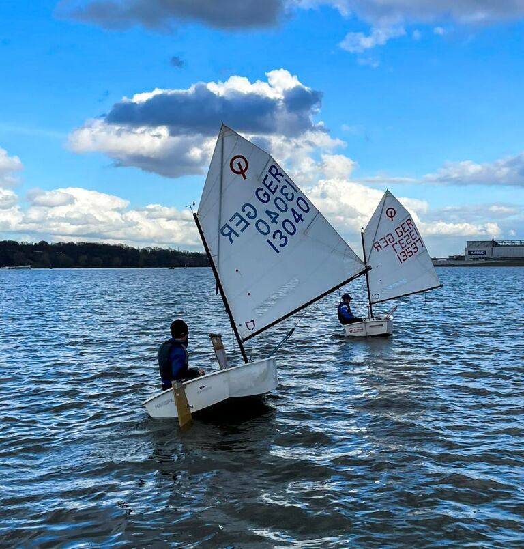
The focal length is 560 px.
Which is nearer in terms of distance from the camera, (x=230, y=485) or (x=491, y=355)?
(x=230, y=485)

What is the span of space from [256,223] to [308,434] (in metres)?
4.97

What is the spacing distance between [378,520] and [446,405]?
20.7ft

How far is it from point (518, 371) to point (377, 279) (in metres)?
11.5

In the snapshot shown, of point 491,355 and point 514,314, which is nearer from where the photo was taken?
point 491,355

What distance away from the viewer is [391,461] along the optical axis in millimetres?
9625

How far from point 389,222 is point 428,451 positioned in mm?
18897

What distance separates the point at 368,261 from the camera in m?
28.1

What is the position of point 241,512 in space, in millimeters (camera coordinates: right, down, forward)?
(-295, 3372, 7895)

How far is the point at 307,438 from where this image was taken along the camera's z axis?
11.1 meters

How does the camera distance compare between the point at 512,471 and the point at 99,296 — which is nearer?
the point at 512,471

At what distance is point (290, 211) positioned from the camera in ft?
43.9

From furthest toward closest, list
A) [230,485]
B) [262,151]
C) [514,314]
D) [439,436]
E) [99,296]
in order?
[99,296], [514,314], [262,151], [439,436], [230,485]

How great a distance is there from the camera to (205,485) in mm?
8938

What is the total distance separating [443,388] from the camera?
48.7 feet

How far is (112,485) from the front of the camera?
900cm

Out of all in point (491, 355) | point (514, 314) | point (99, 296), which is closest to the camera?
point (491, 355)

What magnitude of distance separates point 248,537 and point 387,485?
2.55m

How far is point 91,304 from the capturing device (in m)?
49.8

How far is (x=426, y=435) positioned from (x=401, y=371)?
6.60m

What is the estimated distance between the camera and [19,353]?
2231cm

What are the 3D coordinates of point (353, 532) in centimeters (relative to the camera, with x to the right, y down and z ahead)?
(119, 334, 720)

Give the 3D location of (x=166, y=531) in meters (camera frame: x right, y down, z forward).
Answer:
(-1.28, 3.43, 7.43)
